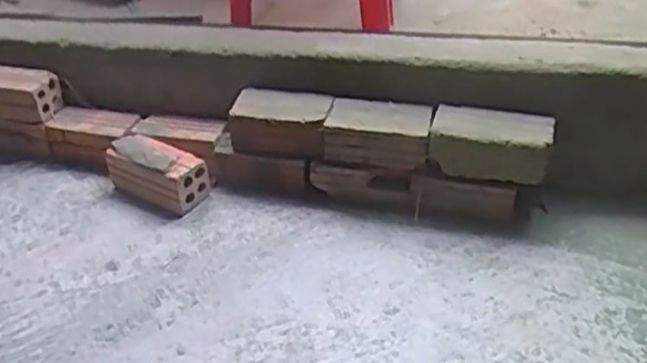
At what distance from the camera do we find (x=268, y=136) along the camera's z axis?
115.7 cm

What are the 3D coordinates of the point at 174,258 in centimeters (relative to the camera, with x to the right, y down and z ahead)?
(-23.9, 12.4, 105.9)

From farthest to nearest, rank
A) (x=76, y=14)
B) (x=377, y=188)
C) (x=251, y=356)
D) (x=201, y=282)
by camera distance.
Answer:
(x=76, y=14), (x=377, y=188), (x=201, y=282), (x=251, y=356)

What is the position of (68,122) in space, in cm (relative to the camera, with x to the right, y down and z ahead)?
(-49.7, -11.6, 128.7)

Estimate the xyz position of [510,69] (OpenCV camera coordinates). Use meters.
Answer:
(0.302, -0.181, 1.064)

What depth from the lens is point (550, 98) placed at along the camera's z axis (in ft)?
3.48

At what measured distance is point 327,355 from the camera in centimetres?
88.3

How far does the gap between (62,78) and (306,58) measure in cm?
49.5

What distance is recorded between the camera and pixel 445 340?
89.3 cm

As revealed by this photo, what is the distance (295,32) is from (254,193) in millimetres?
308

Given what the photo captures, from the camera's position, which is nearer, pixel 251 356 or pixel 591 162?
pixel 251 356

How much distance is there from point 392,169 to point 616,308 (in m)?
0.40

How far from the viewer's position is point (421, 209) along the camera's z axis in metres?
1.10

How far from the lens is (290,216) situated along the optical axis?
113.0 centimetres

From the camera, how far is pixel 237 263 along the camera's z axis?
1042 millimetres

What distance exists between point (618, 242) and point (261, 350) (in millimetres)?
582

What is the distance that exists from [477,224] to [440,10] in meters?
0.55

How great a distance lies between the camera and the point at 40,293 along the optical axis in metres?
1.00

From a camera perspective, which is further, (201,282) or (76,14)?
(76,14)

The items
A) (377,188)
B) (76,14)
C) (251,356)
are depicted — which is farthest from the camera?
(76,14)

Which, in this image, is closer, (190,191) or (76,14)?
(190,191)

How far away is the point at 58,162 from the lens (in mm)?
1280

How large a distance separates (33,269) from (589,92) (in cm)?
93.3
